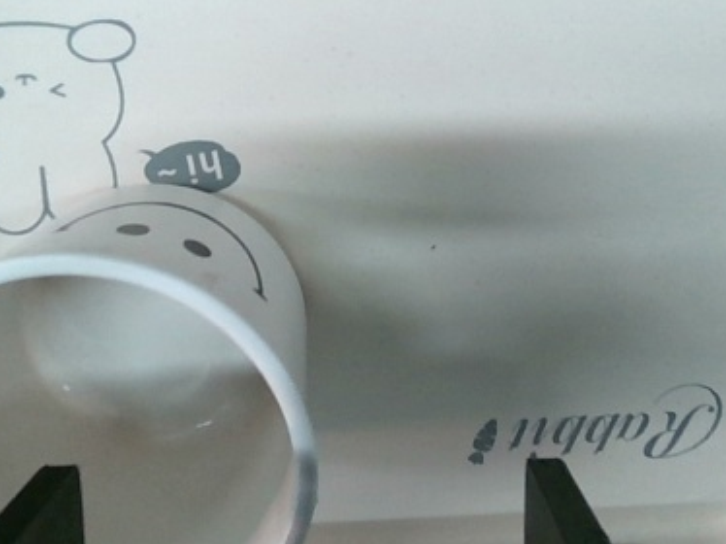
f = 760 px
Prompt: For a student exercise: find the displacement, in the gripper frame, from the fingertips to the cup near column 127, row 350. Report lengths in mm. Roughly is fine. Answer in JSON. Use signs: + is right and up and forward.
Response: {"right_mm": -61, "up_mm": 8, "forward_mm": 70}

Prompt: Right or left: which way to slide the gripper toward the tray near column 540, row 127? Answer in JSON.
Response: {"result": "right"}

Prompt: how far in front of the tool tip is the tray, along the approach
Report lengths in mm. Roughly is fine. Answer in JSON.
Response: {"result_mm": 72}

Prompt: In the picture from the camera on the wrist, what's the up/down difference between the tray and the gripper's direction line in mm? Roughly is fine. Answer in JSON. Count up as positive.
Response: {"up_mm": 77}

